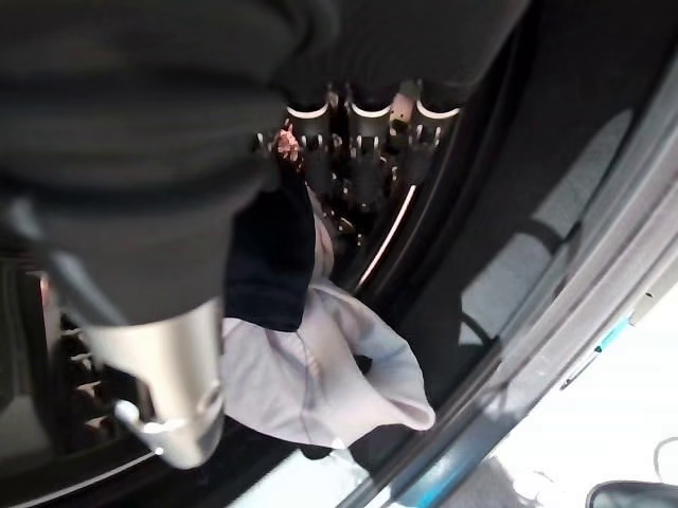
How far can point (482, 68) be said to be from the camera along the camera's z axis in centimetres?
7.3

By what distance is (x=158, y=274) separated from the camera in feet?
0.20

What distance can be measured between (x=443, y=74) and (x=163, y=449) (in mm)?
118

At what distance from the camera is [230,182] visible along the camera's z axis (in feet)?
0.20

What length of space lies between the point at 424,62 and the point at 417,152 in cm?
6.3

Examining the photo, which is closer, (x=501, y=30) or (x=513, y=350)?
(x=501, y=30)

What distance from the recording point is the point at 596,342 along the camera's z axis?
0.19 meters

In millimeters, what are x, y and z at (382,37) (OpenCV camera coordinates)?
(11, -43, 62)

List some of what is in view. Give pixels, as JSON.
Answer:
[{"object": "pale garment", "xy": [318, 372]}]

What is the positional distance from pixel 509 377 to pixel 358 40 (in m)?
0.20

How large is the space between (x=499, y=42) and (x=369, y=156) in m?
0.07

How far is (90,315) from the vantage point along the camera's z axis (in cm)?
6.4

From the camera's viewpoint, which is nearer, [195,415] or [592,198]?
[195,415]

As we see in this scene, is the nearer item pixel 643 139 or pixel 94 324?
pixel 94 324

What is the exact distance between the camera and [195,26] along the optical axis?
0.04m

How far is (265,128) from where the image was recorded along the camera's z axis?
2.39 inches

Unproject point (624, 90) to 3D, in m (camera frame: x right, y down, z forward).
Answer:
(0.138, -0.082, 0.152)

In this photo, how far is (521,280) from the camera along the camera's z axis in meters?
0.18
